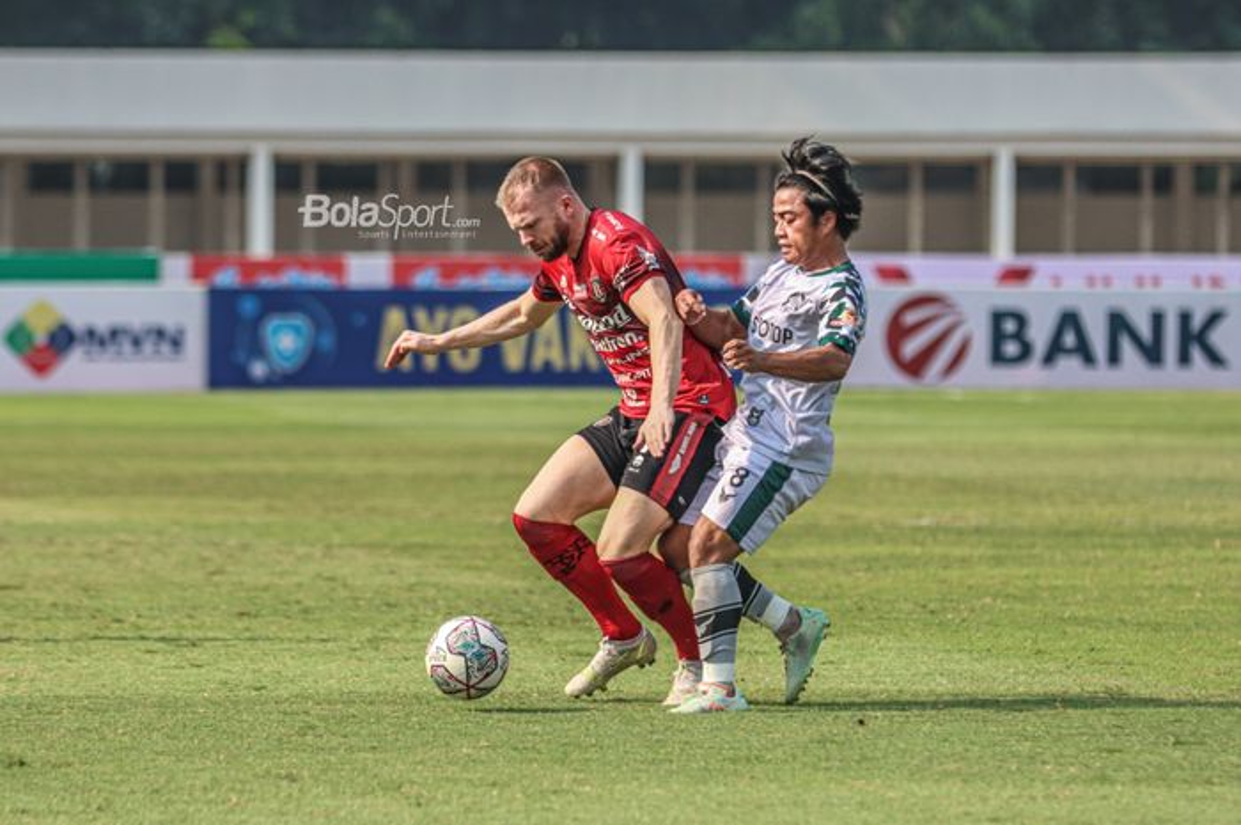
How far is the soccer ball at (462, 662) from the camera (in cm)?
1845.3
